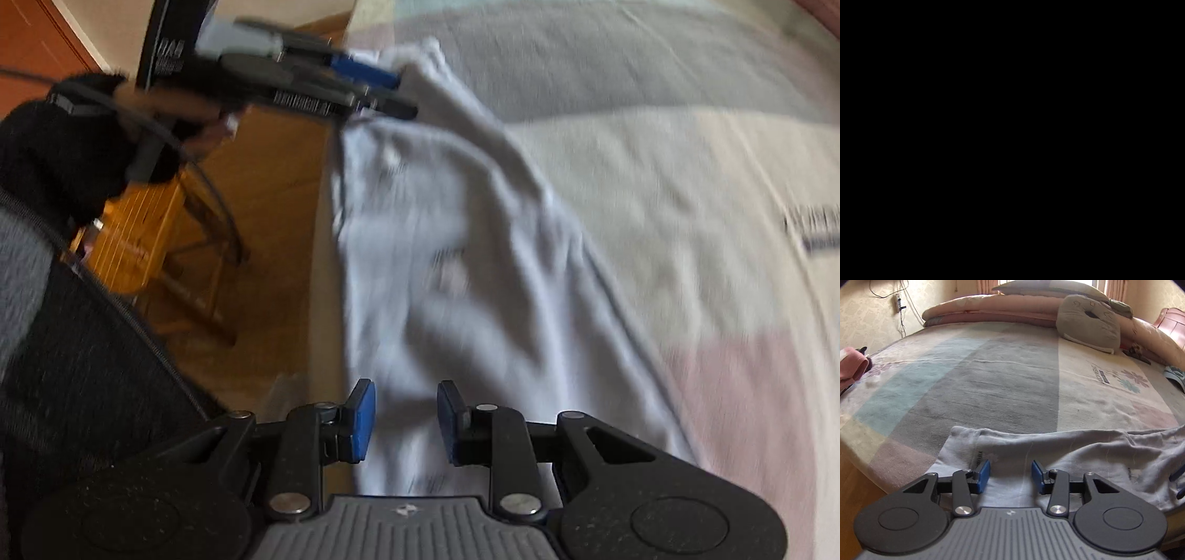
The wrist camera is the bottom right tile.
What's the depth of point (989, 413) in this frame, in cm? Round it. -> That's 23 cm.
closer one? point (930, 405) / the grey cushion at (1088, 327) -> Point (930, 405).
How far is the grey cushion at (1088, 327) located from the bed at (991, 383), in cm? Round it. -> roughly 53 cm
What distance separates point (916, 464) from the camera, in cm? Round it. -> 17 cm.
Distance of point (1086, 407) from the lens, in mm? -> 248 mm, roughly.
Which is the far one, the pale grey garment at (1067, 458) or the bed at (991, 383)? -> The bed is further away.
